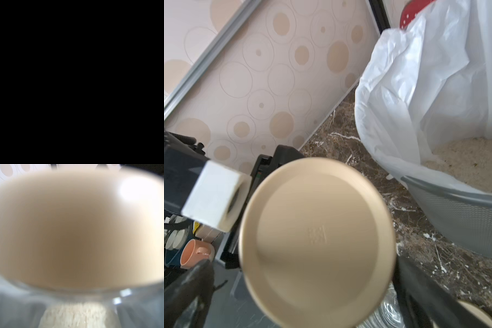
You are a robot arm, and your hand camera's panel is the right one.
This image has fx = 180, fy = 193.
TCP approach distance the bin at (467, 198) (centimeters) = 3.8
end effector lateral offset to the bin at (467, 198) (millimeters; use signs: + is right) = +110
